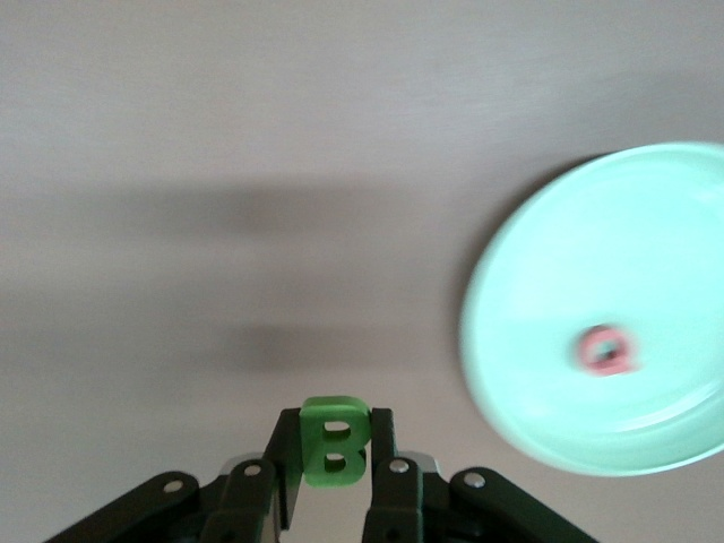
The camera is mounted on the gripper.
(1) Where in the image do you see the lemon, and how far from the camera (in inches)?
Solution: no lemon in view
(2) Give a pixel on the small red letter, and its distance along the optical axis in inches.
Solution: x=606, y=351, 11 inches
